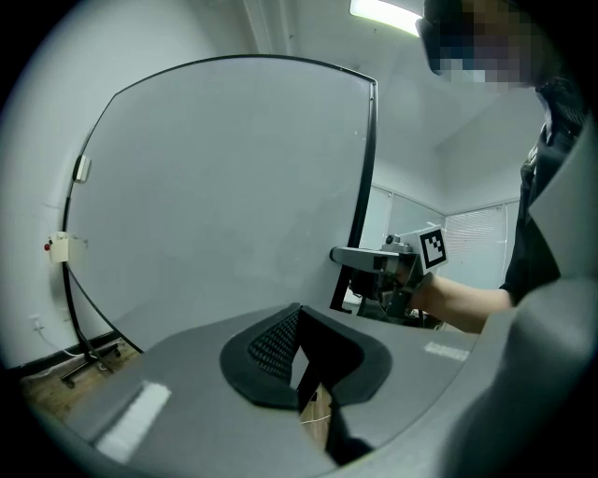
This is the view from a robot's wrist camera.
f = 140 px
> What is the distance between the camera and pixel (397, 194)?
~2.08 m
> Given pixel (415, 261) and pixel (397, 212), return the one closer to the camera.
pixel (415, 261)
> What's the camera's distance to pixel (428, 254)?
~0.17 m
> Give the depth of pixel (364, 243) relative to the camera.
~2.10 m
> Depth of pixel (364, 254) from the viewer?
~0.19 m
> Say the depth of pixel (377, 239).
~2.08 m
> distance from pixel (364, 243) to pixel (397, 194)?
~1.05 m
